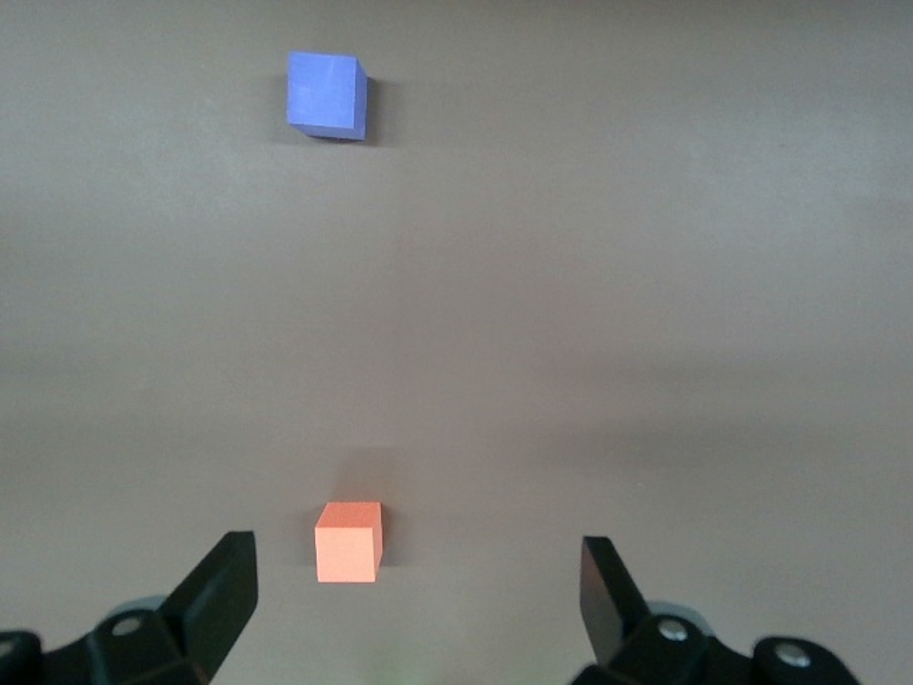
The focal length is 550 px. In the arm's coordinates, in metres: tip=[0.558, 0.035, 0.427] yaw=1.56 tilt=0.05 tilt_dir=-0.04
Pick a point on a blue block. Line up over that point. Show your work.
Blue block: pixel (328, 84)
Going straight down, the gripper lands at: (446, 332)
Offset right in the image: about -0.098 m
Offset up in the image: about 0.232 m
Image right, in the arm's axes = (cos(yaw), sin(yaw)) = (cos(1.56), sin(1.56)) = (0.011, 1.000)
Image up, in the arm's axes = (-sin(yaw), cos(yaw)) = (-1.000, 0.011)
Move = offset right * image right + offset up * image up = -0.098 * (0.011, 1.000) + 0.232 * (-1.000, 0.011) = (-0.233, -0.095) m
Target = tip + move = (0.558, 0.035) + (-0.233, -0.095) = (0.325, -0.060) m
Distance to move = sqrt((-0.233)^2 + (-0.095)^2) = 0.252 m
Lined up before the move (within 0.02 m)? 0.252 >= 0.02, so no
